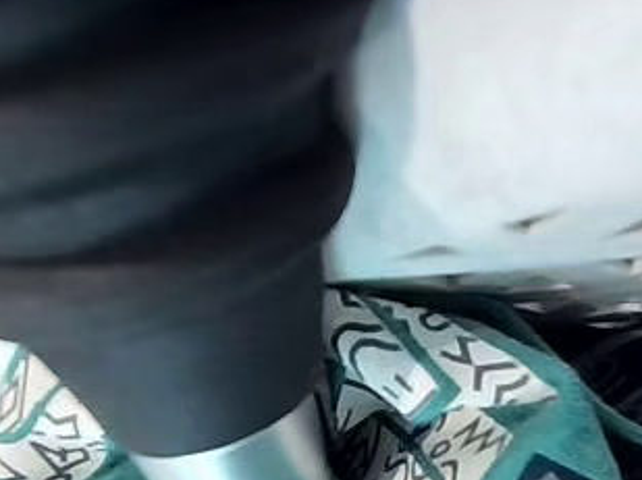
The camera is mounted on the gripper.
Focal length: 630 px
how far apart the spot at (146, 460) and the spot at (578, 406)
Measure in millimeters. Roughly is fine. Spell it out. -> fifty-seven millimetres
how far apart the spot at (406, 175) and the spot at (17, 404)
Measure in millimeters. Roughly is fine. Spell it out. -> eighty-four millimetres
how far apart the spot at (489, 154) and the spot at (640, 323)
Measure in millimeters. Roughly is fine. Spell it out. -> fifty-nine millimetres
Can you tell how far the spot at (489, 154) is from the camera? Measure in millimeters. Roughly is fine. Spell it out. -> fifty-seven millimetres
How much further away from here is the spot at (512, 316) than the spot at (146, 460)? Measure in millimeters. Roughly is fine. Spell it out. -> twenty-one millimetres
